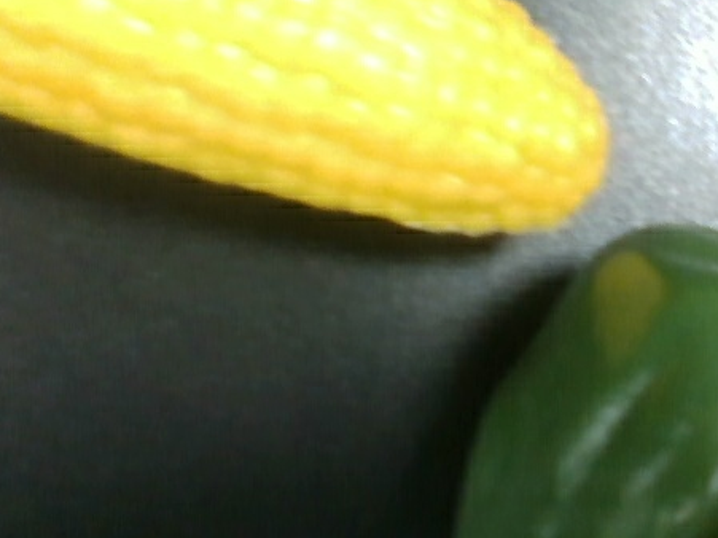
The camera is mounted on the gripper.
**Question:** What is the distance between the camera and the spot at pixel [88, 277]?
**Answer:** 124 mm

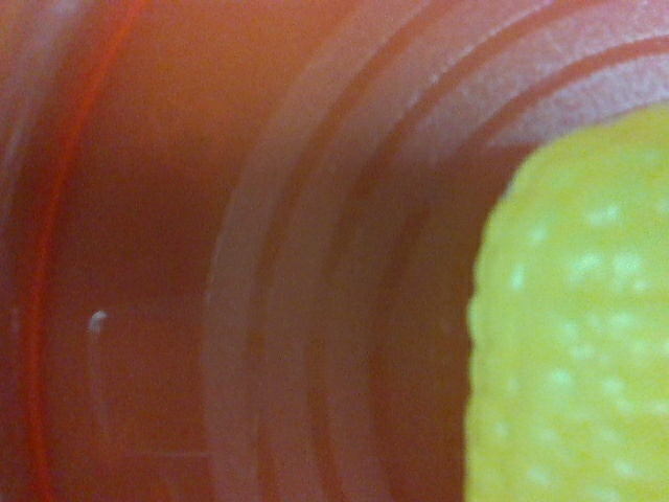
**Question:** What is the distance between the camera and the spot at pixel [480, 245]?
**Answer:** 71 mm

